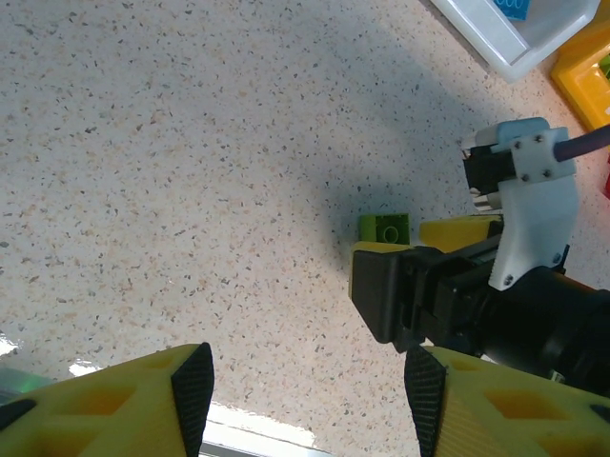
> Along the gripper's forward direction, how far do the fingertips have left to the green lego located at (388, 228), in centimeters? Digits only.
17.8
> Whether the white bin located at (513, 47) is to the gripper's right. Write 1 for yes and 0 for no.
1
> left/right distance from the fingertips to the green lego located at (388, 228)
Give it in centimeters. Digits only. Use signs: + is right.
+5.7
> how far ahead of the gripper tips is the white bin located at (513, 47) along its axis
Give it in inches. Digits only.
10.7
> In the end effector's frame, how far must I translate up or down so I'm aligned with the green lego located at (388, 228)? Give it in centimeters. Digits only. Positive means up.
-5.2
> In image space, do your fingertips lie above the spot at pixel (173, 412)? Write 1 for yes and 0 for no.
1
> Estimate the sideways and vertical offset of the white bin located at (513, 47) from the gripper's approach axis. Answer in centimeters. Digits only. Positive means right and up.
(+16.5, +6.8)
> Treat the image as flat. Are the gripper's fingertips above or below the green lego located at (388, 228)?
below
